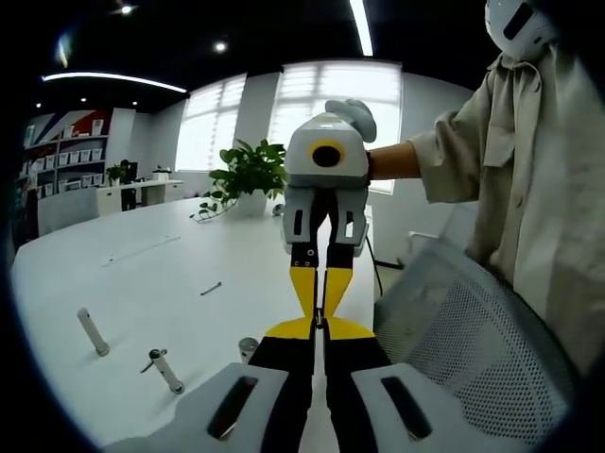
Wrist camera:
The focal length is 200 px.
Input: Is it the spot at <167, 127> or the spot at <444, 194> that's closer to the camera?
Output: The spot at <444, 194> sits closer.
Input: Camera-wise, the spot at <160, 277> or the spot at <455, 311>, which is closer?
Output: The spot at <455, 311> is nearer.
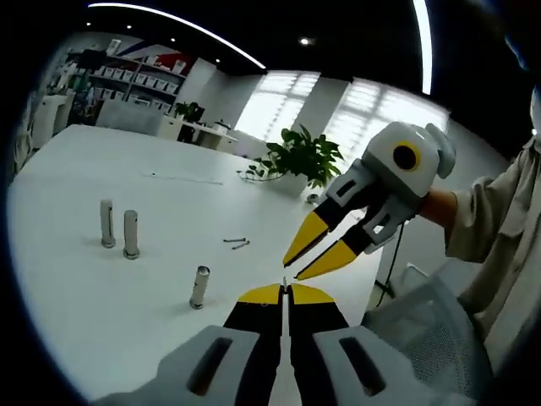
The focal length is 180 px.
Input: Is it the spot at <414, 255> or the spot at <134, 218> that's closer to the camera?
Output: The spot at <134, 218> sits closer.
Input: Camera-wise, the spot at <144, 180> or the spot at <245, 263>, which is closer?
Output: The spot at <245, 263> is nearer.
